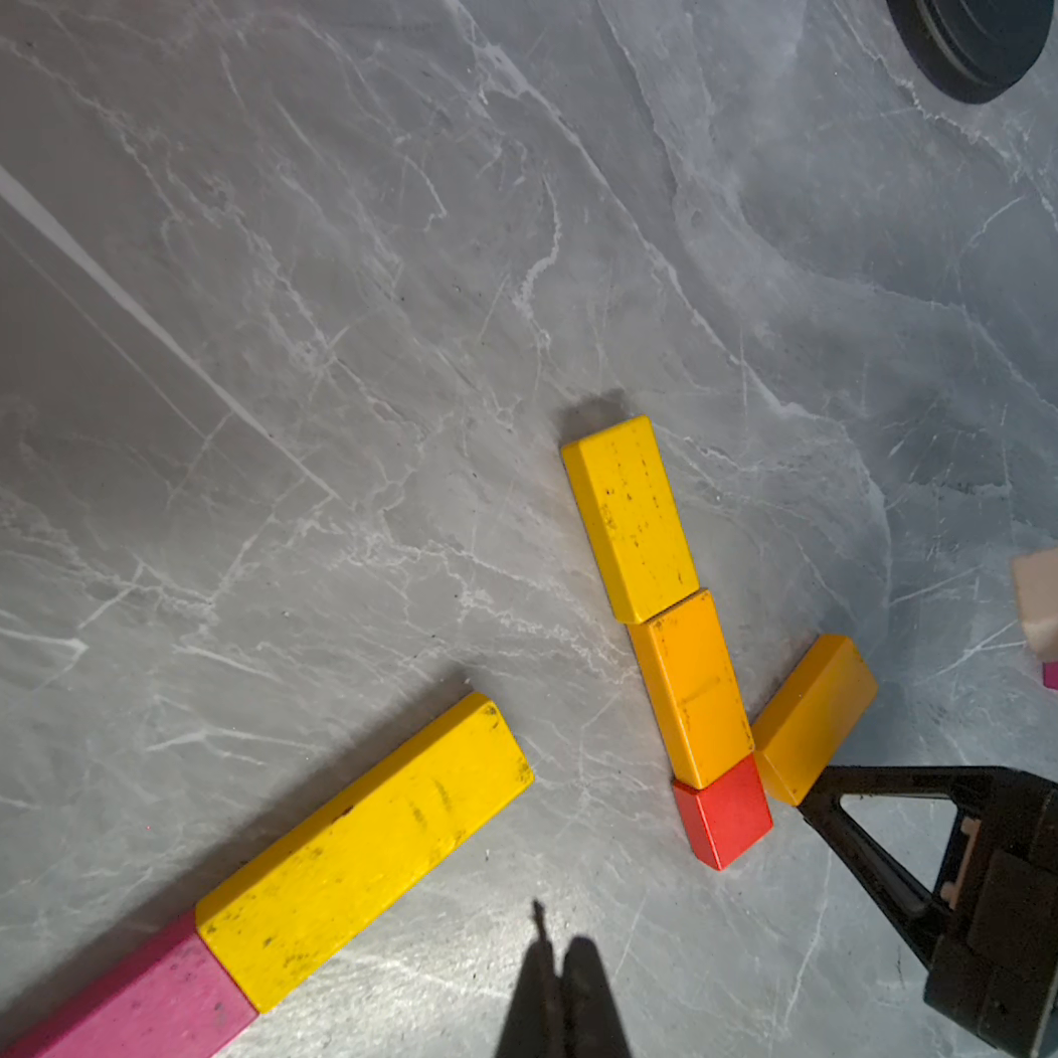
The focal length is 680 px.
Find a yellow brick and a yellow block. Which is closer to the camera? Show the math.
Yellow brick: pixel (819, 706), depth: about 26.8 cm
Yellow block: pixel (329, 877), depth: about 18.0 cm
Depths: 18.0 < 26.8
Closer: yellow block
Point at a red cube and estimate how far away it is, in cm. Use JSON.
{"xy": [724, 815], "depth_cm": 24.5}
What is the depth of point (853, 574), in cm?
29.3
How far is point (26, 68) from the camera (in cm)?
15.6
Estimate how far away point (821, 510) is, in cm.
28.3
